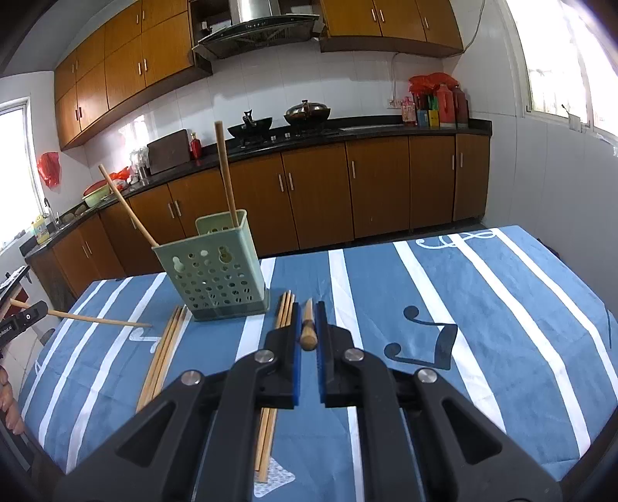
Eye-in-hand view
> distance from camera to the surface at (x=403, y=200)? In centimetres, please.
148.6 centimetres
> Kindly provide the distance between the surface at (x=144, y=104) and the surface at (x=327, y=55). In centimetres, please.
163.7 centimetres
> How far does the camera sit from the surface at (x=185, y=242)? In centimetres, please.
26.7 centimetres
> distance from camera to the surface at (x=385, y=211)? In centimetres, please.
151.9 centimetres
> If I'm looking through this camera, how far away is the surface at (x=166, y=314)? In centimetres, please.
36.3 centimetres
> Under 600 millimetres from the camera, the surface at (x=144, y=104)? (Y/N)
N
